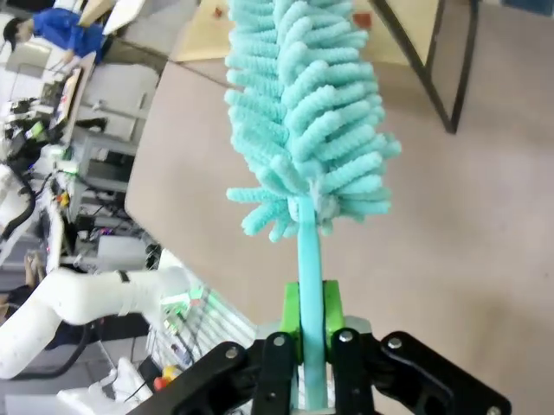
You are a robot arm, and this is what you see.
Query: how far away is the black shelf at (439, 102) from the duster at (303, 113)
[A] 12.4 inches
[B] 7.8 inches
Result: B
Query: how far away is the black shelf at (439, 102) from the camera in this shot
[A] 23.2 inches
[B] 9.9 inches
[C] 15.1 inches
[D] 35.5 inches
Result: B
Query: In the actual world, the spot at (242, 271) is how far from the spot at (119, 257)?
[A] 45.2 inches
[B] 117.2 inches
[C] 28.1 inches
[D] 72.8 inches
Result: D
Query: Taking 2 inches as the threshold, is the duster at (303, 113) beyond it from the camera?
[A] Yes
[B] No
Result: A
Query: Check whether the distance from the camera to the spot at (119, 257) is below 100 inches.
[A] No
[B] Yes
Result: B
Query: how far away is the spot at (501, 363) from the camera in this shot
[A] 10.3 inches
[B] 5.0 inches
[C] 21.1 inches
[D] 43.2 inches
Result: A
